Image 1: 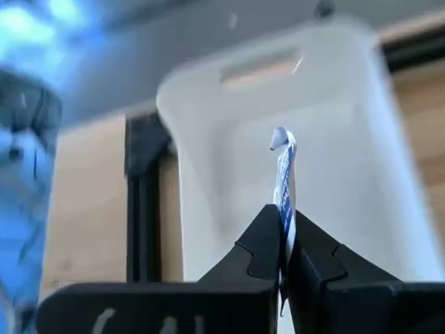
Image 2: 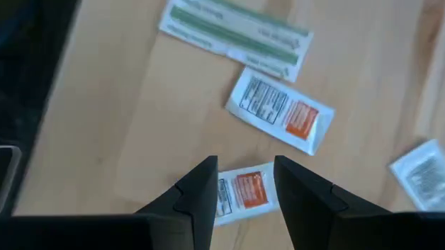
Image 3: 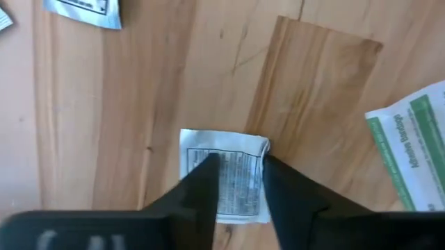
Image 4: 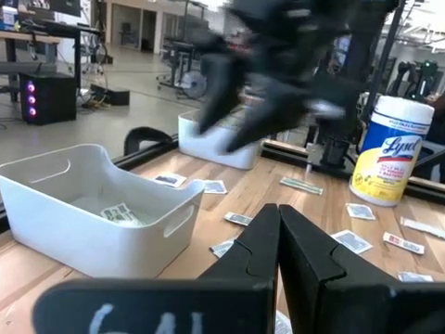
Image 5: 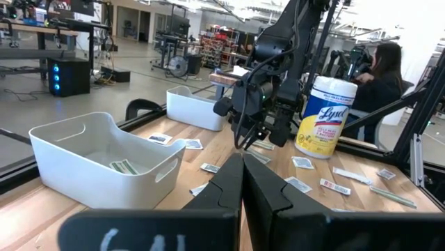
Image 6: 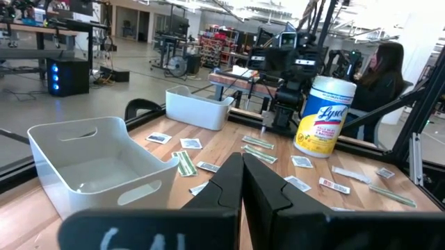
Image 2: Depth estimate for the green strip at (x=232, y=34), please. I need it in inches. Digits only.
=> 5.4
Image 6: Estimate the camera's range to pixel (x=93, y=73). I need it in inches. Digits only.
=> 143.4
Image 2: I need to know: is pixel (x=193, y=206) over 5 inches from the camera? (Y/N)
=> N.
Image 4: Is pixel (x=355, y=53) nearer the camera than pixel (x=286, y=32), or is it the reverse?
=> pixel (x=286, y=32)
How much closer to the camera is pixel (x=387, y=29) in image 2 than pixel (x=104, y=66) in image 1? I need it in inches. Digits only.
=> 50.5
